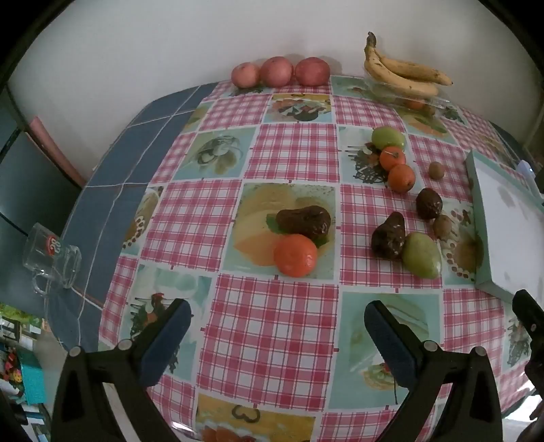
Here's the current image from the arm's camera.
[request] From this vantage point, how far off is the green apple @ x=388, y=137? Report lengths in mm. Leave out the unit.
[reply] 228
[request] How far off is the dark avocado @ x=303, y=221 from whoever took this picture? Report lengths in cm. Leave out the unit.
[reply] 20
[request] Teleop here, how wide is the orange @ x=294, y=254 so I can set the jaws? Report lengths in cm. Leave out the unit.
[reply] 4
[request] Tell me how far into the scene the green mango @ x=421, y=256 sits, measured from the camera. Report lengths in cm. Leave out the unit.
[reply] 16
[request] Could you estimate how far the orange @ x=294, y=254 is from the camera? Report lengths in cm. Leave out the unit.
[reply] 18
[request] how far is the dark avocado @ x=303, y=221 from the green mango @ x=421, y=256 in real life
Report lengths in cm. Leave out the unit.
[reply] 12
